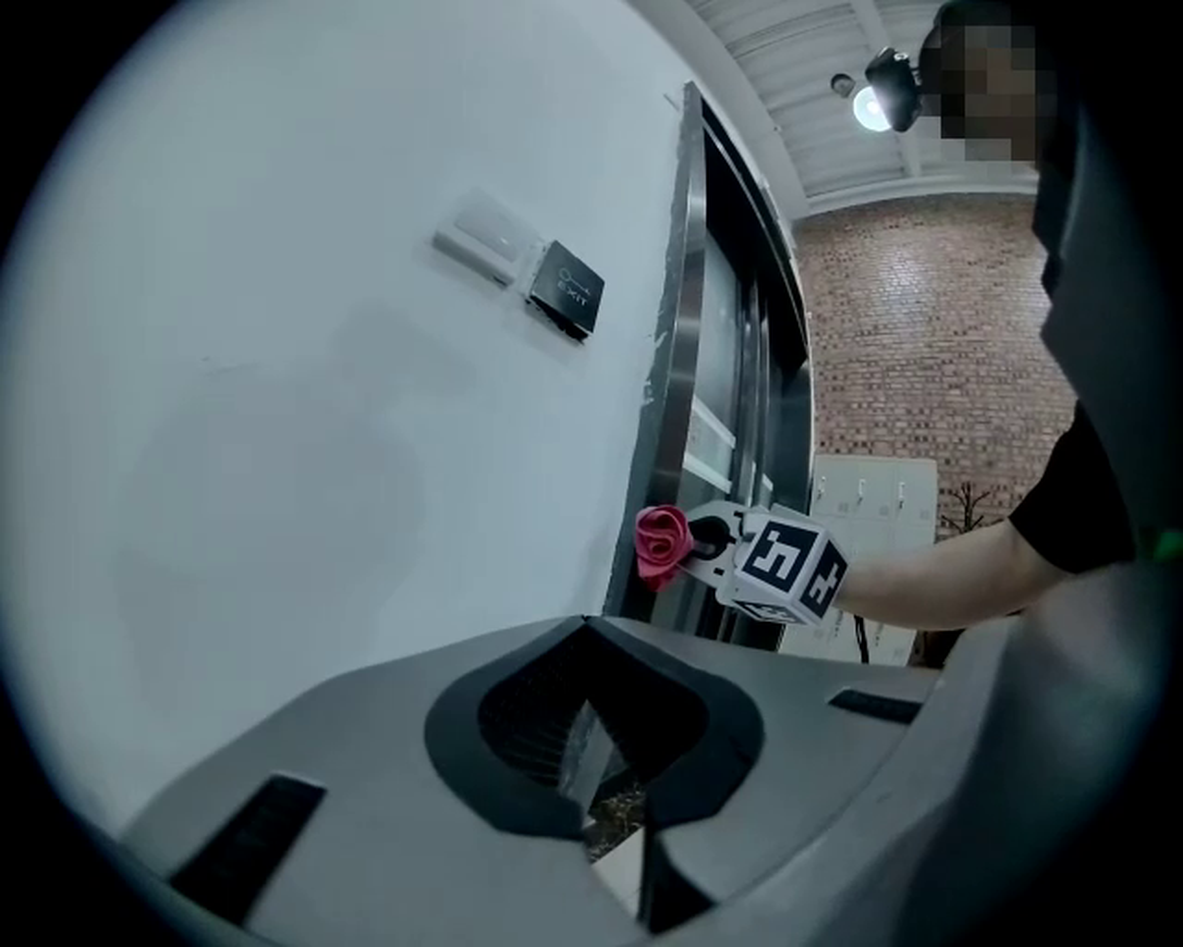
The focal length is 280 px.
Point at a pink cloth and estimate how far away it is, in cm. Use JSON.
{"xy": [662, 531], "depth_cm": 30.5}
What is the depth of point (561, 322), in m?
0.285
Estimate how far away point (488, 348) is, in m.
0.236
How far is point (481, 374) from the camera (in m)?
0.233
